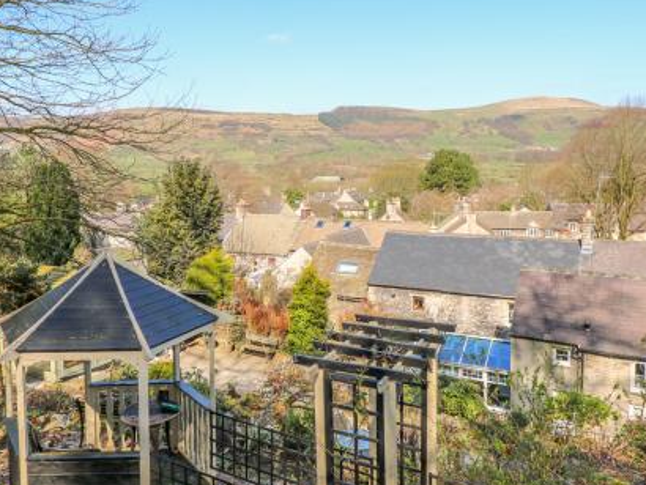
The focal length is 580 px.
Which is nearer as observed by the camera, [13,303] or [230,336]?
[13,303]

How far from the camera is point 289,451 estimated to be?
23.1 feet

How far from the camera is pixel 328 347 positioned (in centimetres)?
588

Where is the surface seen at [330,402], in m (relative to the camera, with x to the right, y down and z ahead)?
(0.05, 1.45, 5.41)

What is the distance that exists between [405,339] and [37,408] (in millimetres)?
7857

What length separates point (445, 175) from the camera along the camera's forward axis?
61600 millimetres

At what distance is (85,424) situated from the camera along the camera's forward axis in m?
8.04

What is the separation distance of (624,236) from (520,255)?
12756 mm

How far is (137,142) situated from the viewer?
7123 mm

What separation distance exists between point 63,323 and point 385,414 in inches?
142

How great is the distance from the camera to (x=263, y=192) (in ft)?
232

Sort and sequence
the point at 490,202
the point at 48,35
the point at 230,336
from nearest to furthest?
the point at 48,35, the point at 230,336, the point at 490,202

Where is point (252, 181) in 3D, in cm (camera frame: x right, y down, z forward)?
(-885, -765, 7149)

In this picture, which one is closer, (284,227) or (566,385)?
(566,385)

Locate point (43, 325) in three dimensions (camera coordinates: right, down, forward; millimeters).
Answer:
(-3027, 886, 6144)

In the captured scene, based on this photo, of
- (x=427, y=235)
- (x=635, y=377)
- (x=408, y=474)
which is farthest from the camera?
(x=427, y=235)

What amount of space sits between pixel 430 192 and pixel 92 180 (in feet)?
182

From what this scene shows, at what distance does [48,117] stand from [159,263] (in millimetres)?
20802

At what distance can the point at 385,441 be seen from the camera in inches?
197

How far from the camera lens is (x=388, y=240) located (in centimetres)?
2853

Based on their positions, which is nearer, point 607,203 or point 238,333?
point 238,333

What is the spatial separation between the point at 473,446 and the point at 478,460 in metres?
1.50

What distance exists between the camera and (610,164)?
35.6 m
